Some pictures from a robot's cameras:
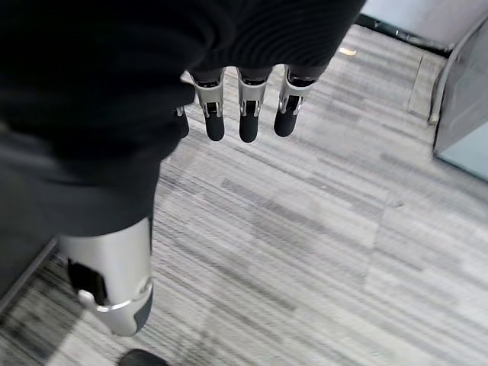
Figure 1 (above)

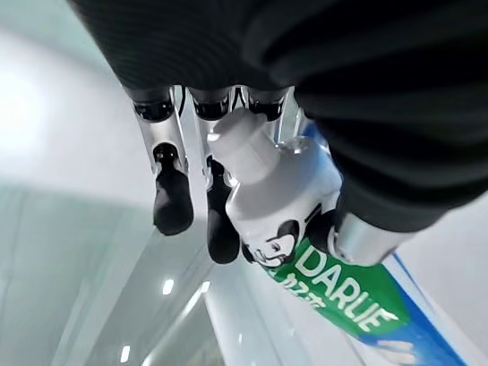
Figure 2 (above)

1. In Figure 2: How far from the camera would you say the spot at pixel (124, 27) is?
Around 6.5cm.
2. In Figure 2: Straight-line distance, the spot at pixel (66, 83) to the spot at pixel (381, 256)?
Around 132.8cm.
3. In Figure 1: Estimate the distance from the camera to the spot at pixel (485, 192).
Around 67.0cm.
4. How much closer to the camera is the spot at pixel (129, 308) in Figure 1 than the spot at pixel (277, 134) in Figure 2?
5.9cm.
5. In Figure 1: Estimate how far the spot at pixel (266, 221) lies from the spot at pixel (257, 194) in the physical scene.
Around 7.8cm.
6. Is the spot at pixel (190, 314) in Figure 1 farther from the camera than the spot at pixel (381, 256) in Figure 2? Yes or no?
Yes.
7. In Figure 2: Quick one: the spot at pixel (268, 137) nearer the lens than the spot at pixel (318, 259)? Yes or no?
Yes.
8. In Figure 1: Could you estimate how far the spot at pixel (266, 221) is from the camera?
Around 60.3cm.
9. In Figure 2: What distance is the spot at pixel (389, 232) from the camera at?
Around 8.5cm.
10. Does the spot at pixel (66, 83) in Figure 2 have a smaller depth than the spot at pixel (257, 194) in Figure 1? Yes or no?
No.
